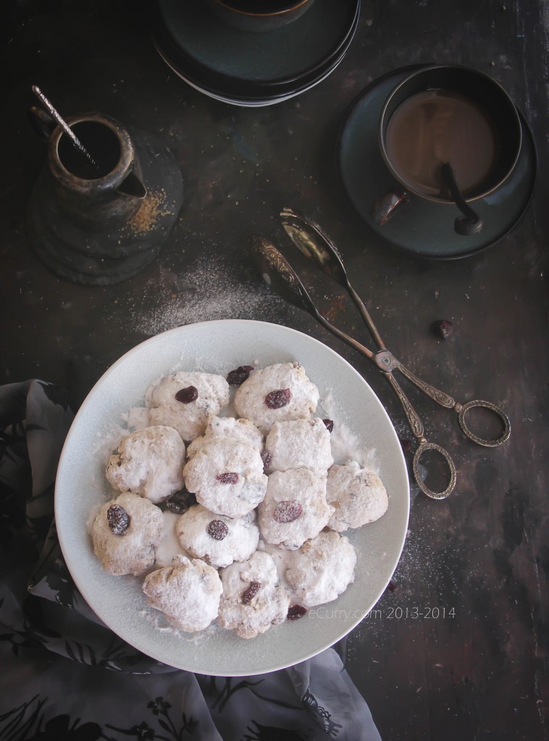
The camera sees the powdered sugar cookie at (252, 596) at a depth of 56.9 cm.
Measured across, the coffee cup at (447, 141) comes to 10.6 cm.
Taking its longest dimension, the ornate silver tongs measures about 24.8 cm.
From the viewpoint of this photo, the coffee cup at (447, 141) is 66.1 cm away.
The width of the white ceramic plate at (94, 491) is 24.0 cm.
